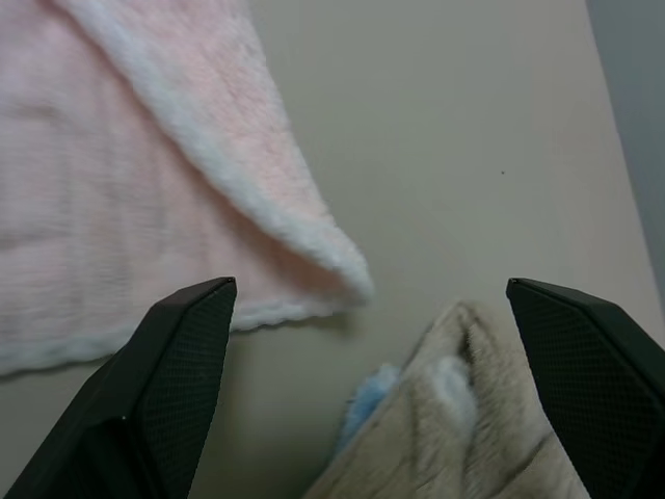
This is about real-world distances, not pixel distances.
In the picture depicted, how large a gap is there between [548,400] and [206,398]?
0.239ft

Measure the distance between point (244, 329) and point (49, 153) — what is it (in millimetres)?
70

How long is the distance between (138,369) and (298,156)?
95mm

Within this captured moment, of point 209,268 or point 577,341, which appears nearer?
point 577,341

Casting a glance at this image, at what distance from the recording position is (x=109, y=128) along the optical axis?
0.111 m

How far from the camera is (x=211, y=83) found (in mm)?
127

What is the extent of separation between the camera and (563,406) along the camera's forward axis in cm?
8.1

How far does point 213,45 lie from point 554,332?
12.6 cm

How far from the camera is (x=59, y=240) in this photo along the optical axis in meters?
0.099

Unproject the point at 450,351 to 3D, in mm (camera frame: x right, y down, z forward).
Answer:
(44, 37, 146)

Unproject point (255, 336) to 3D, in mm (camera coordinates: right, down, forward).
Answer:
(-23, 27, 128)

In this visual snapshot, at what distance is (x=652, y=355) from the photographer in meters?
0.064

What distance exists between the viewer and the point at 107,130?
0.362 ft

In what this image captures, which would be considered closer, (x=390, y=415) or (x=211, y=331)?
(x=211, y=331)

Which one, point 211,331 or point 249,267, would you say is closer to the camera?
point 211,331

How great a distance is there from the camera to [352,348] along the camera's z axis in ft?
0.482

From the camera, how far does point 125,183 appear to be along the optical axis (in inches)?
4.33

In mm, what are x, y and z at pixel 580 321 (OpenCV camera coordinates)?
(45, 13, 73)

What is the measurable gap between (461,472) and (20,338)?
4.93 inches

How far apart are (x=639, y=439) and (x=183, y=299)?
0.080 m

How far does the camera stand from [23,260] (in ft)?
0.309
